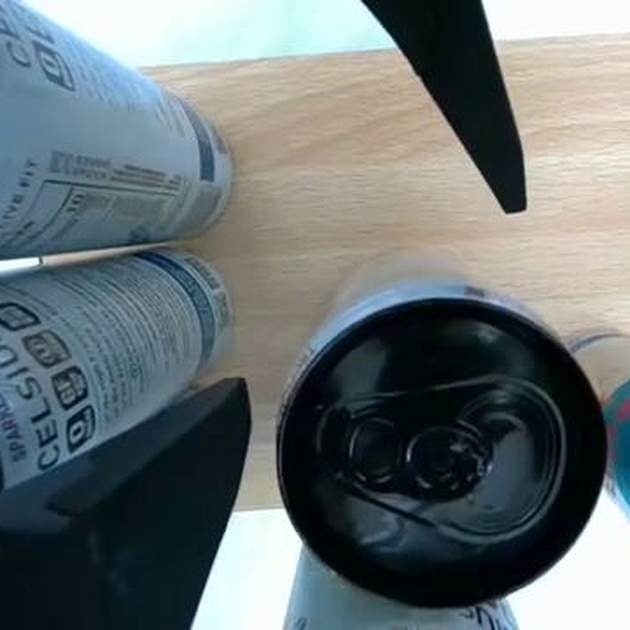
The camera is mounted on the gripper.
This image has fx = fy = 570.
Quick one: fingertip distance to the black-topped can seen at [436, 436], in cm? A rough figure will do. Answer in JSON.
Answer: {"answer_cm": 2}
